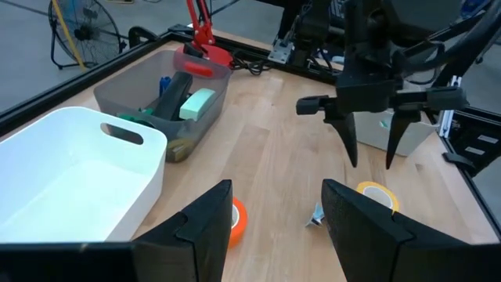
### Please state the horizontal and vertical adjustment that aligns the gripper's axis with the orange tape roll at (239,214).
It's 2.6 cm left and 12.3 cm down.

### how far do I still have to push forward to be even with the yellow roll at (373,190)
Roughly 22.9 cm ahead of the tips.

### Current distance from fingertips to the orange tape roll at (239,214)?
That's about 19.9 cm.

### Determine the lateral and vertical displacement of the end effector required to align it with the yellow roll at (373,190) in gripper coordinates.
Go 16.6 cm right and 13.6 cm down.

